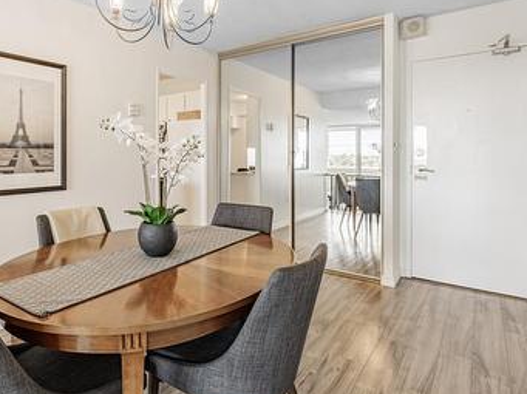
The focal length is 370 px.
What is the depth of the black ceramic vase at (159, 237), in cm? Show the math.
Endpoints: (137, 239), (177, 239)
Physical span ≈ 17.8 cm
Span in pixels = 177 − 137 = 40 px
Depth = focal length × physical span ÷ span in pixels = 370 × 17.8 ÷ 40 = 164.7 cm
